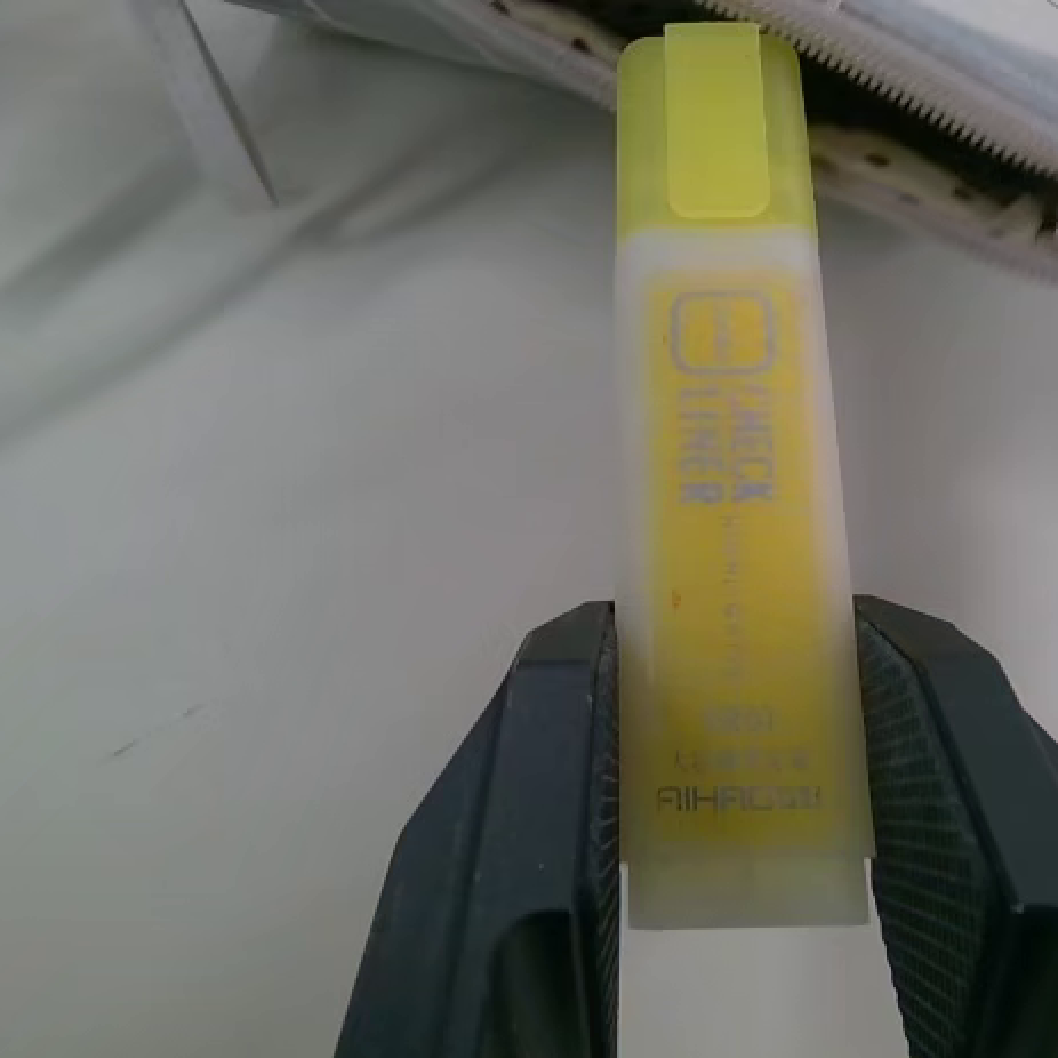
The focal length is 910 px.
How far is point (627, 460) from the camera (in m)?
0.094
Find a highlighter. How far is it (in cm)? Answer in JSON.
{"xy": [732, 458], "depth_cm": 9.2}
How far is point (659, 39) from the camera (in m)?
0.111
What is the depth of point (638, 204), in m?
0.103
